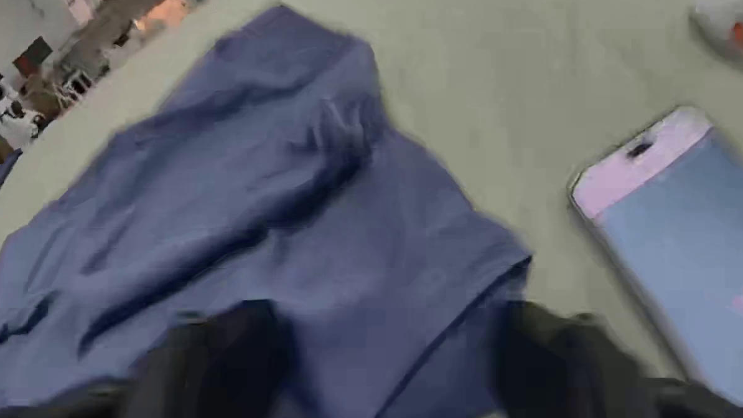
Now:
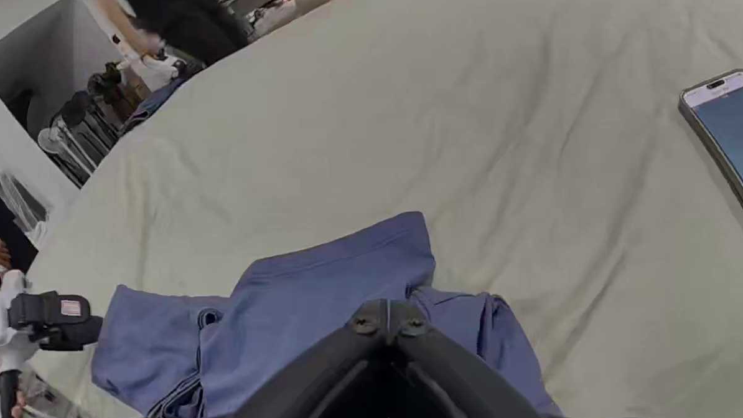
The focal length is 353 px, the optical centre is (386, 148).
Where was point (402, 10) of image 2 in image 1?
[198, 52]
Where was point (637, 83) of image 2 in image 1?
[490, 164]
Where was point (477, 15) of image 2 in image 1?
hidden
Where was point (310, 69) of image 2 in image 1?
[101, 145]
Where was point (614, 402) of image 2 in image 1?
out of view
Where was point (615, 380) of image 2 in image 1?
out of view
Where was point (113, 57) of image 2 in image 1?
out of view
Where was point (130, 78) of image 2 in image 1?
out of view
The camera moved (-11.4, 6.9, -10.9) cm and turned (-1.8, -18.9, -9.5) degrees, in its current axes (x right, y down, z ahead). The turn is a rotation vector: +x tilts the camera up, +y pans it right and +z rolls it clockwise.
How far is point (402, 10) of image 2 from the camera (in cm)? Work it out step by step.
Match in image 1: (198, 52)
Lens distortion: too large to triangulate
Depth by eye ≈ 62.8 cm
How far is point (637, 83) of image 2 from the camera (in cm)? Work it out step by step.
Match in image 1: (490, 164)
Lens distortion: too large to triangulate
Depth by eye ≈ 24.2 cm
